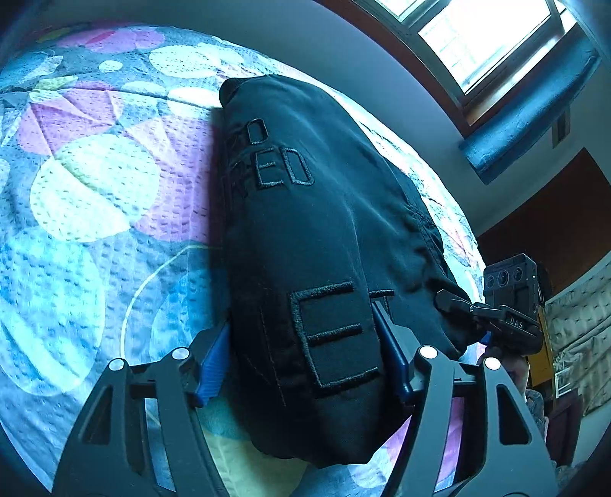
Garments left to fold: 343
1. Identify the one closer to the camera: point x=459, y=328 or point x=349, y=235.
point x=349, y=235
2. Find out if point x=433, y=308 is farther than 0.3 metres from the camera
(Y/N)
N.
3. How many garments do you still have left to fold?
There are 343 garments left to fold.
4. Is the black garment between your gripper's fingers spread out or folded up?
Folded up
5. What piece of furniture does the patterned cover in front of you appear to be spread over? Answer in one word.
Bed
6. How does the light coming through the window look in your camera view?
The window is very bright and looks washed out, with a bluish tint over the scene.
